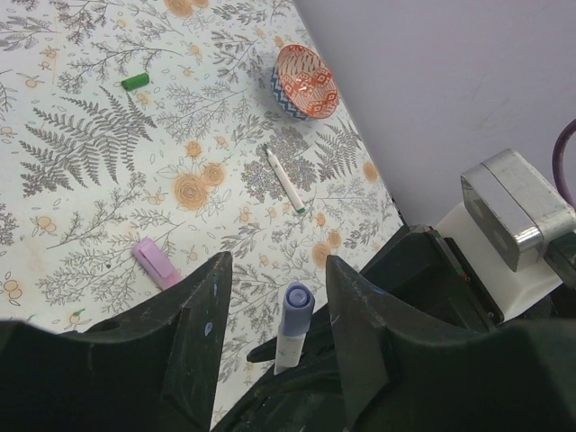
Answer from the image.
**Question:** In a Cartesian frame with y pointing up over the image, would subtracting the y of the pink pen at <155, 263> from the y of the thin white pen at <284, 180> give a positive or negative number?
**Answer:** positive

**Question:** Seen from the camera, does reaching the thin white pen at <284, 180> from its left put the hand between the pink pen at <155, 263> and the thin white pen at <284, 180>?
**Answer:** yes

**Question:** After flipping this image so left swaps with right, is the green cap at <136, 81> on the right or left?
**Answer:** right

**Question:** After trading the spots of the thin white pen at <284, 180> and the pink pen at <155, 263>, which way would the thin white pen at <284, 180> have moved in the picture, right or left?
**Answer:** left

